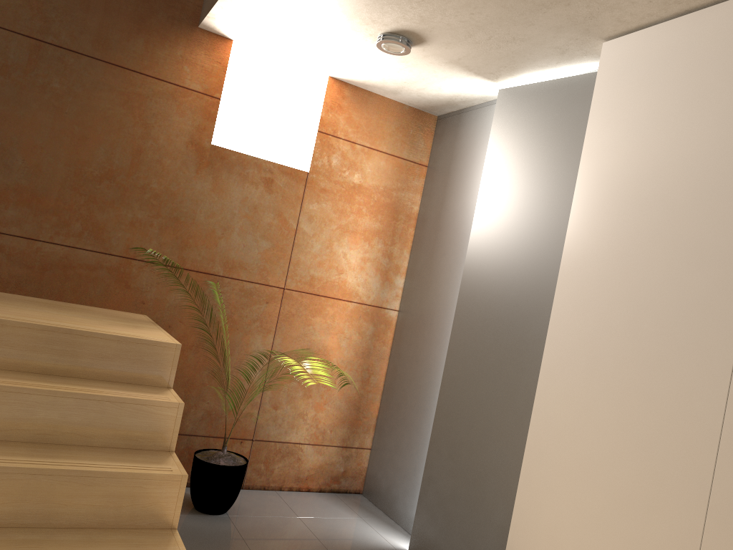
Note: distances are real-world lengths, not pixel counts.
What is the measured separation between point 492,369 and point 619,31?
1.60 metres

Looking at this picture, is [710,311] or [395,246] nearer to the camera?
[710,311]

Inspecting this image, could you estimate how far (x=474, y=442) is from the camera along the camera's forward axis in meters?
3.12

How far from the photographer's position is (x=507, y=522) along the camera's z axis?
288 cm

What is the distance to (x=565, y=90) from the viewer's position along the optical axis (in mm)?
3070

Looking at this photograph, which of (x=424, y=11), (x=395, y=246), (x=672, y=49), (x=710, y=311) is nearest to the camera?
(x=710, y=311)

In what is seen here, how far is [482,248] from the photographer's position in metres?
3.31

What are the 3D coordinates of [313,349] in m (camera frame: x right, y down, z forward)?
(-0.33, 0.46, 3.91)

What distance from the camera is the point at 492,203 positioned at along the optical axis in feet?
10.9

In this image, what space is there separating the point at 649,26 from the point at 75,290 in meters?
2.93

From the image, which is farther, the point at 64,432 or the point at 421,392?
the point at 421,392

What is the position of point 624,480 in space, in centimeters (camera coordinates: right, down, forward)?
(89, 71, 218)

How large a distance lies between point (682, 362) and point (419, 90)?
90.9 inches

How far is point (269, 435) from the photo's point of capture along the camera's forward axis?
381 cm

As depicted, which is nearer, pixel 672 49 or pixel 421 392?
pixel 672 49

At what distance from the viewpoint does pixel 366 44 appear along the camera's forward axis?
3.25 meters

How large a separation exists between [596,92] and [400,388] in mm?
2101

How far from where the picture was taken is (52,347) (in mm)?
2346

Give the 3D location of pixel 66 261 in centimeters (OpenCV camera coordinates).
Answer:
(-154, -7, 326)

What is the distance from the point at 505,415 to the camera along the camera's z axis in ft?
9.86

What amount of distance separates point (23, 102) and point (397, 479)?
2868mm

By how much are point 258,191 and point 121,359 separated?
4.95 ft

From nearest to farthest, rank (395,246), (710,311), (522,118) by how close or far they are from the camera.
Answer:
(710,311) < (522,118) < (395,246)
